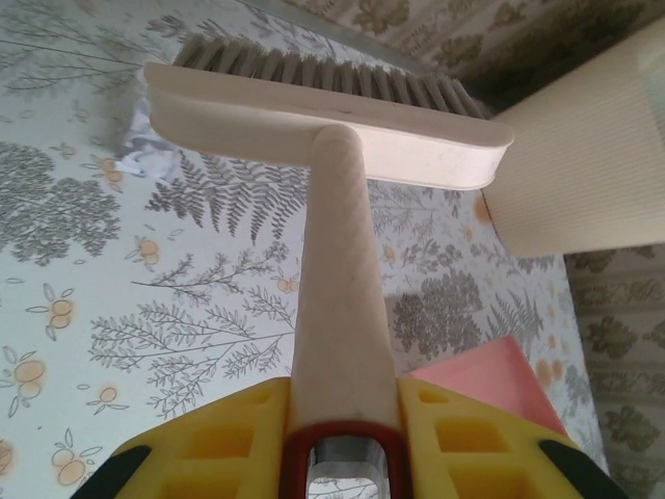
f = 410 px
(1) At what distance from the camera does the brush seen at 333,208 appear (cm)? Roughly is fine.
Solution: 11 cm
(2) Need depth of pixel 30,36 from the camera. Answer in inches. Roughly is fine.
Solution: 10 in
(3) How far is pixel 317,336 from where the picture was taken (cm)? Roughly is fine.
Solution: 9 cm
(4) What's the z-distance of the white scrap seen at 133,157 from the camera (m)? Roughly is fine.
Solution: 0.24 m
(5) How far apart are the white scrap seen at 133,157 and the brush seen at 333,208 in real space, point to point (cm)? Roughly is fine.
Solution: 18 cm
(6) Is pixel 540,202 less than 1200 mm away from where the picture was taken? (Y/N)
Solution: Y
